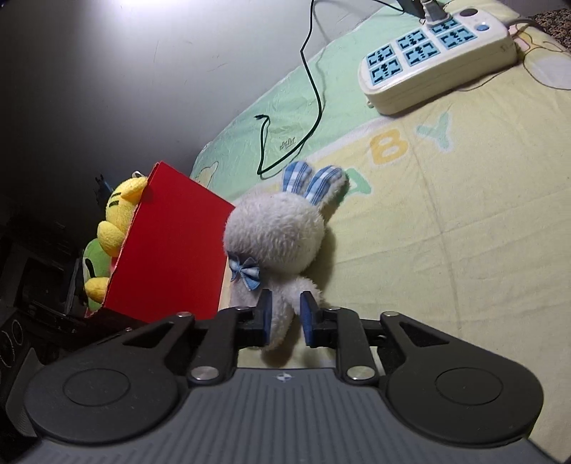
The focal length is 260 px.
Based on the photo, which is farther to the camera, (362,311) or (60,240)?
(60,240)

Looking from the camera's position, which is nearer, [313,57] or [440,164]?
[440,164]

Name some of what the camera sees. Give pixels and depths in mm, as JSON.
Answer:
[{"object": "green plush", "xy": [94, 268], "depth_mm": 325}, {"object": "rabbit", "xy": [275, 236], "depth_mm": 182}]

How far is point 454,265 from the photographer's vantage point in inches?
5.23

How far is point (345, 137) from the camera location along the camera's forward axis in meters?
0.263

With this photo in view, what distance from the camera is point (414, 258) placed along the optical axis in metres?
0.155

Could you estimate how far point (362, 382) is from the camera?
0.053m

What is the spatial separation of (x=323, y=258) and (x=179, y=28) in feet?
1.813

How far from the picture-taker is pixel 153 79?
0.522 metres

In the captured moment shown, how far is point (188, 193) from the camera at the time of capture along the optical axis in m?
0.319

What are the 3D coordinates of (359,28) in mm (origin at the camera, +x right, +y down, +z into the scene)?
(134, -364, 363)

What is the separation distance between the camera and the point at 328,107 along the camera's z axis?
316 millimetres

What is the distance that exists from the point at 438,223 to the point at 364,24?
1.390 ft

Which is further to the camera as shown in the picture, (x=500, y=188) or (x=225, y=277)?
(x=225, y=277)

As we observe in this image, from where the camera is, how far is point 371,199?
204mm

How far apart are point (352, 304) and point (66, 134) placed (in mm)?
1069

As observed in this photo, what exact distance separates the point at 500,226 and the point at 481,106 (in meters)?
0.106

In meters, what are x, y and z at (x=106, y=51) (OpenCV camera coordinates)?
(-0.446, -0.445, 0.434)
